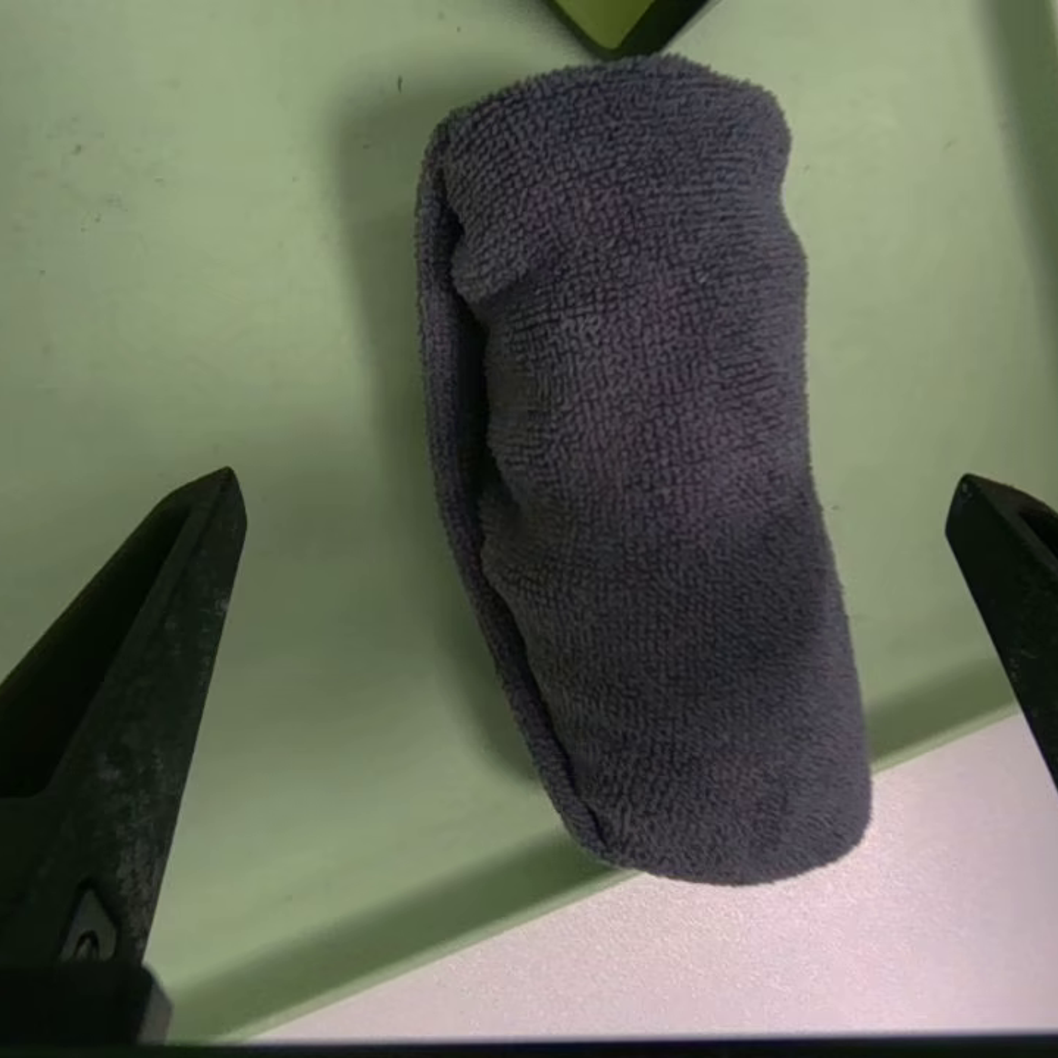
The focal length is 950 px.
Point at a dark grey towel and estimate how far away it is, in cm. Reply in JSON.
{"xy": [609, 252], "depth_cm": 11.9}
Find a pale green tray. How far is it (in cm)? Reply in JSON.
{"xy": [2, 281], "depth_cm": 15.1}
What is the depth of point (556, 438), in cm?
12.8
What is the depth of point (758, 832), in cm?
14.4
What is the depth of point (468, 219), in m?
0.127
